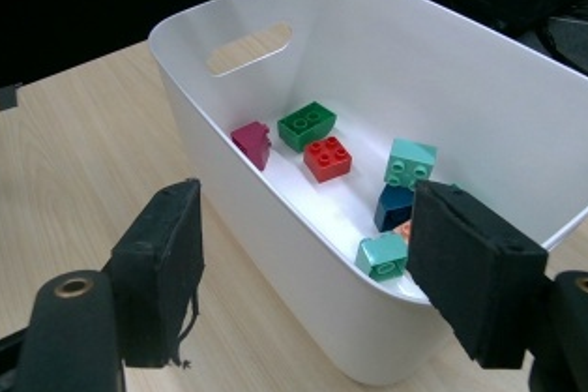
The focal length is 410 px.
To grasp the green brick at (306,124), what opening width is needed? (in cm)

4 cm

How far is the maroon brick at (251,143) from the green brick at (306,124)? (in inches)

2 in

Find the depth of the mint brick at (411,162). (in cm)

29 cm

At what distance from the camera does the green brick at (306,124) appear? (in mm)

379 mm

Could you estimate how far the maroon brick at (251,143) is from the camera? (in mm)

360 mm

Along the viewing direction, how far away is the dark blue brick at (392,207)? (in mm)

306 mm

